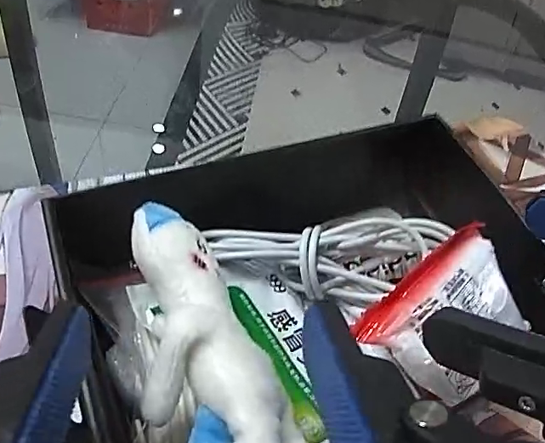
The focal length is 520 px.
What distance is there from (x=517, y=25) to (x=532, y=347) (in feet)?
1.684

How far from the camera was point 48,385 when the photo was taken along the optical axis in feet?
0.275

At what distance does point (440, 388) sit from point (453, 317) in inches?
1.86

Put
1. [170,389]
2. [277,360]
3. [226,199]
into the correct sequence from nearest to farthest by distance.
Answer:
[170,389] → [277,360] → [226,199]

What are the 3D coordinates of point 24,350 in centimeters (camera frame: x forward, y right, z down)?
(20.7, -10.7, 5.9)

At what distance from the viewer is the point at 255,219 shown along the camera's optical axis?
216mm

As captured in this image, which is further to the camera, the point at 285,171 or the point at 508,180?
the point at 508,180

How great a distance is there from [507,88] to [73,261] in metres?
0.420

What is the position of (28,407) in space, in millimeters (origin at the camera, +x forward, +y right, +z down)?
(77, -39, 32)

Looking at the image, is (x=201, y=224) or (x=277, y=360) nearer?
(x=277, y=360)

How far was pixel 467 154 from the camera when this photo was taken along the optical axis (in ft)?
0.708

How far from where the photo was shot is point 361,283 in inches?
7.79

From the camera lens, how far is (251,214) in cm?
21.3

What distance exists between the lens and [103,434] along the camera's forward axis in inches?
5.02

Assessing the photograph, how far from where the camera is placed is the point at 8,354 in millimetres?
205

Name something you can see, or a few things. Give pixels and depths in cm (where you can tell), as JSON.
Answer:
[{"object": "glass table", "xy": [114, 54]}, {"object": "black box", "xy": [285, 165], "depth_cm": 20.7}, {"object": "white plush doll", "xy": [224, 377], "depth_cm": 12.9}]

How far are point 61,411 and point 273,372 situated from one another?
62mm

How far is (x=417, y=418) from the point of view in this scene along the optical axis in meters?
0.079
